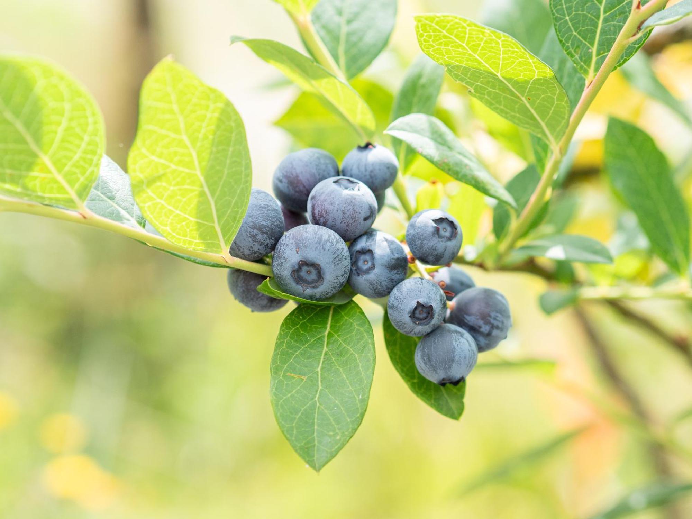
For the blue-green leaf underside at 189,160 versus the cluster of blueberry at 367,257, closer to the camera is the blue-green leaf underside.
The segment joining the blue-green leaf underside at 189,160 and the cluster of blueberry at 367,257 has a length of 0.044 m.
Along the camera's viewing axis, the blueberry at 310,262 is 0.160 m out.
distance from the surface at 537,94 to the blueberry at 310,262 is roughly 0.060 m
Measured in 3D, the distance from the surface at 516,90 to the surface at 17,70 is 0.099 m.
